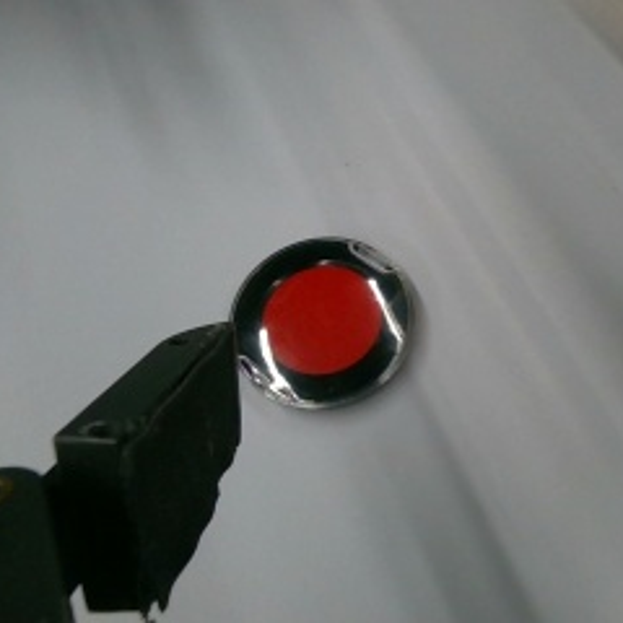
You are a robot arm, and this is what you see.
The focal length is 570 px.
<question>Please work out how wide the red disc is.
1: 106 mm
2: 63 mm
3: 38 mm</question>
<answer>3</answer>
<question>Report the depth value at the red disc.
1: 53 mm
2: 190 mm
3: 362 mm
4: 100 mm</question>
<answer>2</answer>
